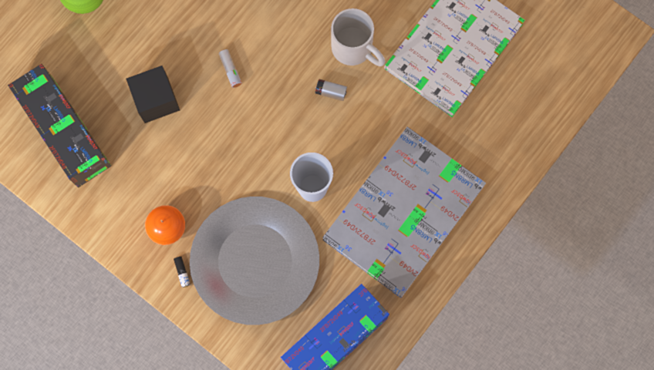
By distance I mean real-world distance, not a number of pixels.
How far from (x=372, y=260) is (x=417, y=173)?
0.165 metres

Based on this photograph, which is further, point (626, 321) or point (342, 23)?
point (626, 321)

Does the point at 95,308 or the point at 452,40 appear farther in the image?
the point at 95,308

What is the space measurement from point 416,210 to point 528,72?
0.317m

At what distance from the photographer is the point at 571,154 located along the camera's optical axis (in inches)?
104.60

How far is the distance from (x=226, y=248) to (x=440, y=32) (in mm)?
517

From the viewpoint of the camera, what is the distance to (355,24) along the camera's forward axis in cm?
188.5

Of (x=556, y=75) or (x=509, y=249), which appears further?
(x=509, y=249)

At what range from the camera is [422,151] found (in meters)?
1.832

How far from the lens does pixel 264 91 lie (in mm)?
1882

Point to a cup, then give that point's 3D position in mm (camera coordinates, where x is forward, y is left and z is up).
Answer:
[311, 176], at (1846, 25, 15)

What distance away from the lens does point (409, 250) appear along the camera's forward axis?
179.7cm

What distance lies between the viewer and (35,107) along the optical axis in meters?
1.810

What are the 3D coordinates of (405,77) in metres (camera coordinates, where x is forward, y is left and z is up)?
(1.863, -0.133, 0.182)

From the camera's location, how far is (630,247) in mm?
2608

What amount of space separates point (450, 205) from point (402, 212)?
0.258ft

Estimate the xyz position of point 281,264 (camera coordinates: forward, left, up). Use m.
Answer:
(1.814, 0.076, -0.132)

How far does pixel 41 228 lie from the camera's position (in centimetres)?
262.8
